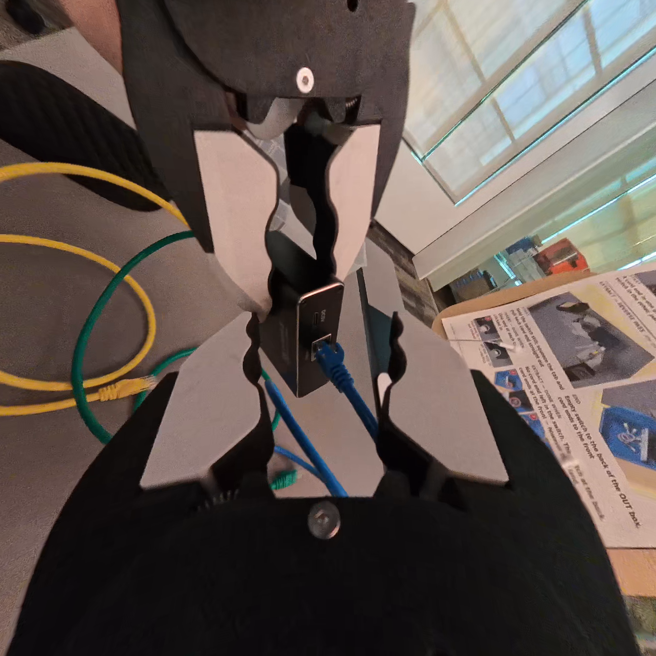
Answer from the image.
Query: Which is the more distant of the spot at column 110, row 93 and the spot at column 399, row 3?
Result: The spot at column 110, row 93.
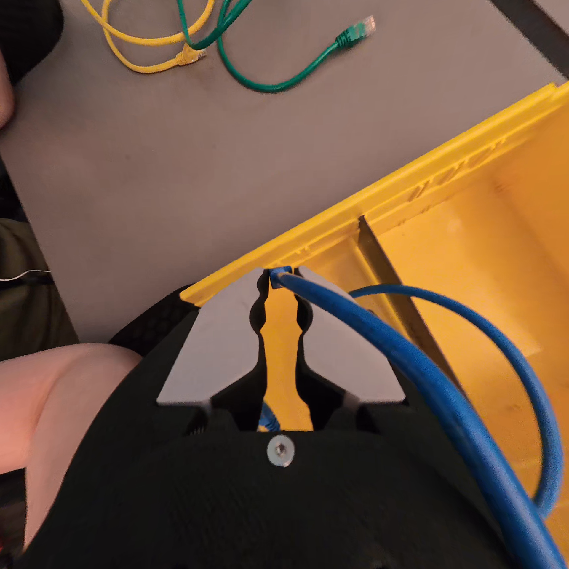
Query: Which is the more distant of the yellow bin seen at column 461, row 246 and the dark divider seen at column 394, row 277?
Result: The yellow bin.
